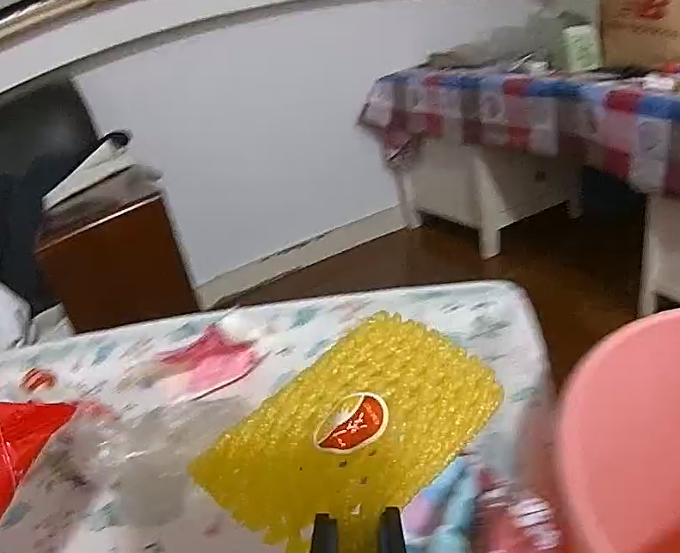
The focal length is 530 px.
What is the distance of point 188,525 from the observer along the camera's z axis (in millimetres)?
244

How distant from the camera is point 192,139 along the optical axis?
4.568 feet

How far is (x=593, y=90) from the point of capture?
97.0cm

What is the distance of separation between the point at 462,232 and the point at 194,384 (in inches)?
57.36

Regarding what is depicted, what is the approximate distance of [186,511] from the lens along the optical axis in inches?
9.92

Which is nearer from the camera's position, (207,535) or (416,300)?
(207,535)

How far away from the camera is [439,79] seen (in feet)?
4.479

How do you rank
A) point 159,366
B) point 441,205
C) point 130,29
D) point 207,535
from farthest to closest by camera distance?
point 441,205 > point 130,29 > point 159,366 > point 207,535

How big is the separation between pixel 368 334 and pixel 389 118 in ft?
4.998

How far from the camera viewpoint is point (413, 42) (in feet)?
5.314

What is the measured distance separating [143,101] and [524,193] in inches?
43.14

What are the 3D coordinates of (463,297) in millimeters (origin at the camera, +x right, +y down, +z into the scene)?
(85, 13, 358)

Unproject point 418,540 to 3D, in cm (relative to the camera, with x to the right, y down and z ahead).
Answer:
(3.1, 10.3, 18.9)

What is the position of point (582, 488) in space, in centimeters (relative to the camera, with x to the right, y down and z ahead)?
(9.1, 7.5, 17.0)

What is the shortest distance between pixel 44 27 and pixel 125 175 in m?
0.596

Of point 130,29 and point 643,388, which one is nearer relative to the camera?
point 643,388

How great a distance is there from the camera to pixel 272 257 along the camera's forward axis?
1.627m

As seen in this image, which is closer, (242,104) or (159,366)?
(159,366)

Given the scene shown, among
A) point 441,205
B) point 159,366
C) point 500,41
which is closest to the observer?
point 159,366

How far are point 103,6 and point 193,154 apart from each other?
19.60 inches

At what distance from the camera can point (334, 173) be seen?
5.399 feet

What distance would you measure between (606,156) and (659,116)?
0.532 feet

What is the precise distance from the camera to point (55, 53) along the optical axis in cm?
108.2
